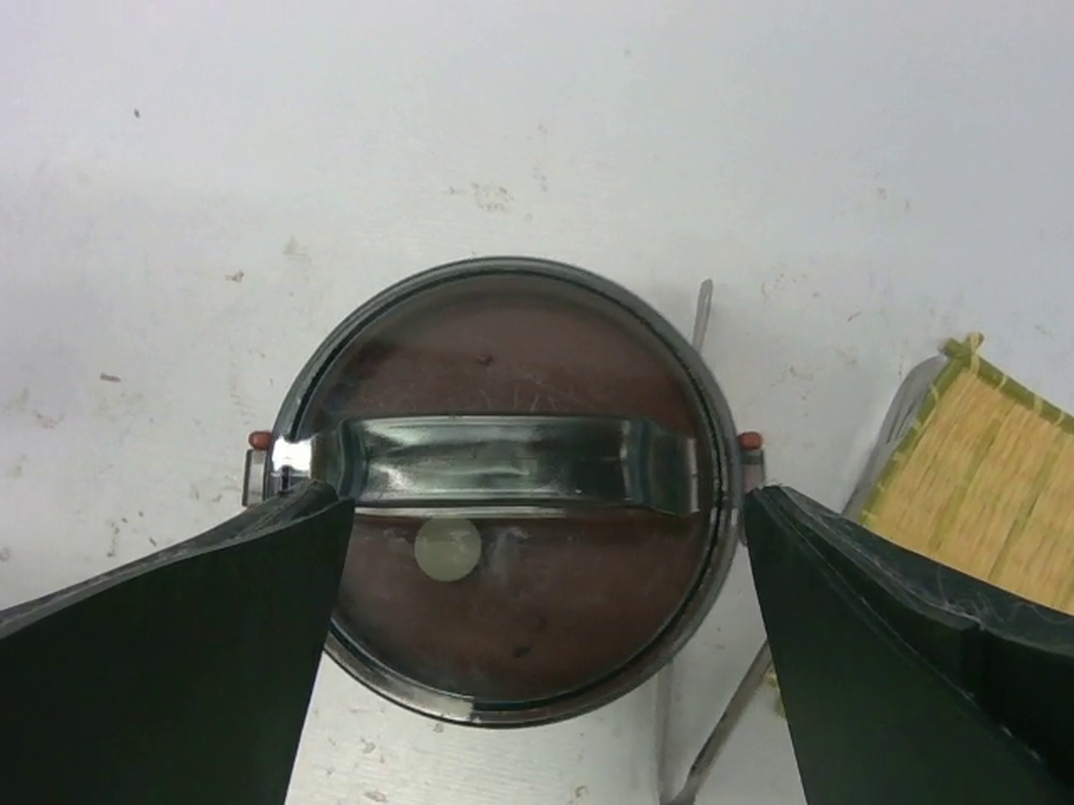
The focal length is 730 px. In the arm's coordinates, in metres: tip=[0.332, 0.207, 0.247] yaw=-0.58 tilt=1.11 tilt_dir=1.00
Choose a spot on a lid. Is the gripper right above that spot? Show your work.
Lid: pixel (561, 443)
Going straight down, the gripper lands at: (550, 508)
Offset right in the picture ~ 0.003 m
Offset up in the picture ~ 0.016 m
Picture right, in the arm's axes = (cos(yaw), sin(yaw)) = (cos(-0.58), sin(-0.58)) = (0.836, -0.548)
Picture up, in the arm's axes = (-sin(yaw), cos(yaw)) = (0.548, 0.836)
Move = offset right * picture right + offset up * picture up = 0.003 * (0.836, -0.548) + 0.016 * (0.548, 0.836) = (0.011, 0.012) m
New position = tip + move = (0.332, 0.207) + (0.011, 0.012) = (0.343, 0.219) m
Distance to move = sqrt(0.011**2 + 0.012**2) = 0.016 m
Lined up (within 0.02 m)? 0.016 < 0.02, so yes
